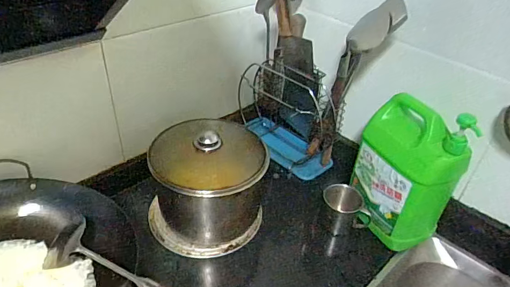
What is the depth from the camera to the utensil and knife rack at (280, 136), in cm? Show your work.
Edge pixels: (247, 67), (328, 169)
Physical span parallel to the image plane ~ 32.3 cm
Span in pixels = sqrt((328 - 247)**2 + (169 - 67)**2) = 130 px
Focal length ~ 380 px
Depth = focal length * physical span / span in pixels = 380 * 32.3 / 130 = 94.4 cm
